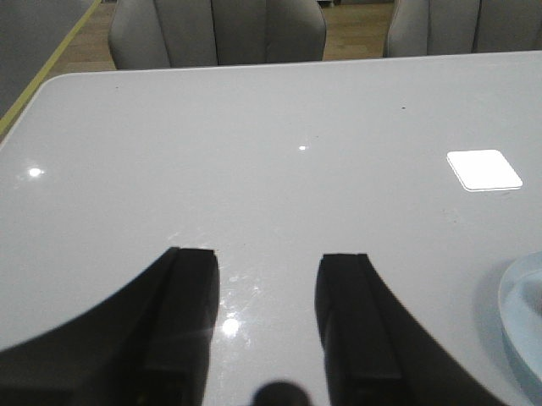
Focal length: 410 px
The spot at (398, 293) and the spot at (99, 376) differ in depth, and the closer of them is the spot at (99, 376).
The picture puts the spot at (177, 331) at a depth of 0.08 metres.
The camera sees the spot at (86, 116) at a depth of 0.69 metres.
Along the optical axis, the spot at (40, 112) is offset behind the spot at (152, 330) by 0.62 metres.
From the look of it, the spot at (316, 150) is 0.61 metres from the camera.
